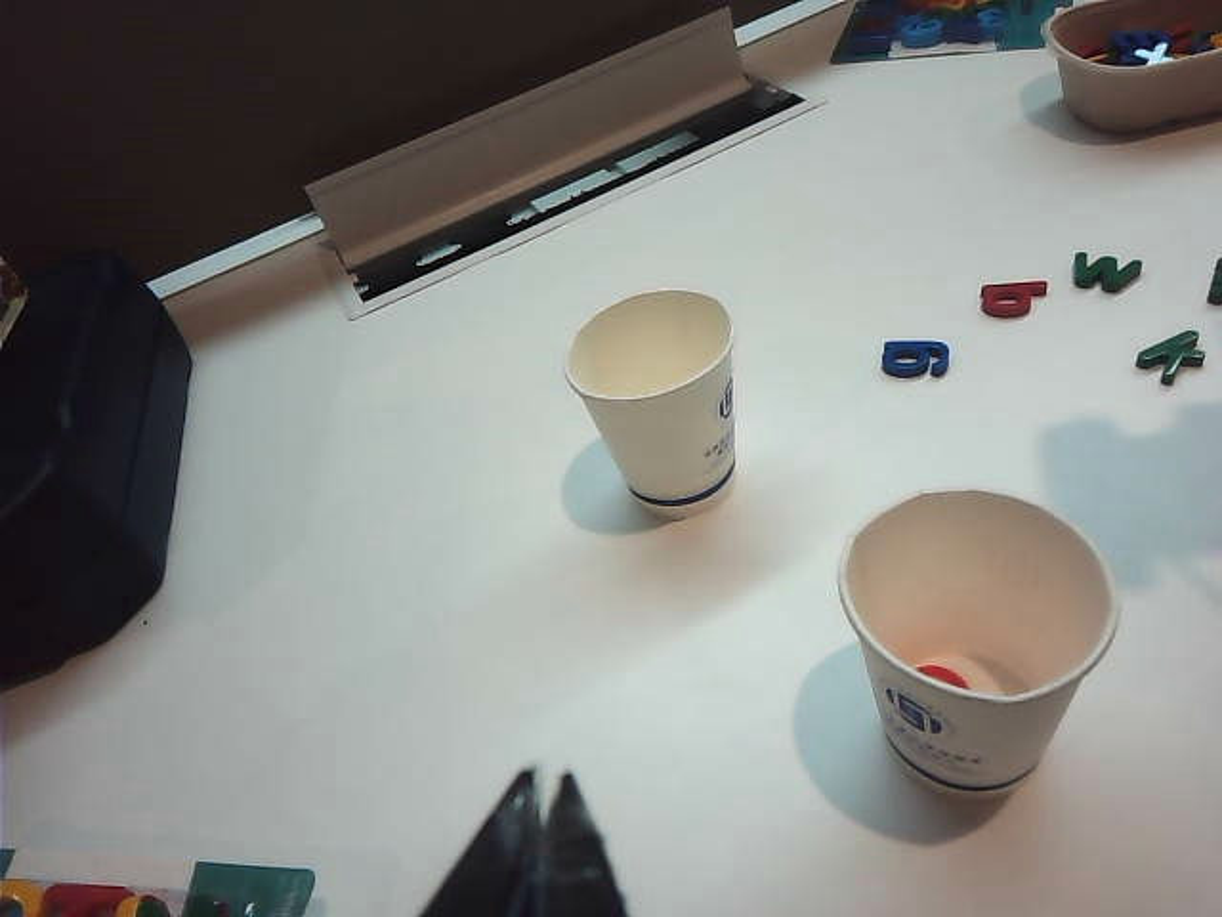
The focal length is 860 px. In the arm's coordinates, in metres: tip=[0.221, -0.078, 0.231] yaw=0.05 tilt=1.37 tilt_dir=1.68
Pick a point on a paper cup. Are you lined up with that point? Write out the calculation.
Paper cup: at (978, 640)
Going straight down, the gripper lands: below the image
Offset right in the image ≈ 0.083 m
Offset up in the image ≈ 0.144 m
Image right, in the arm's axes = (cos(yaw), sin(yaw)) = (cos(0.05), sin(0.05)) = (0.999, 0.050)
Image up, in the arm's axes = (-sin(yaw), cos(yaw)) = (-0.050, 0.999)
Move = offset right × image right + offset up × image up = 0.083 × (0.999, 0.050) + 0.144 × (-0.050, 0.999) = (0.076, 0.148) m
Target = tip + move = (0.221, -0.078) + (0.076, 0.148) = (0.297, 0.070) m
Length of the move = √(0.076² + 0.148²) = 0.166 m
Lined up (within 0.02 m)? 0.166 ≥ 0.02, so no
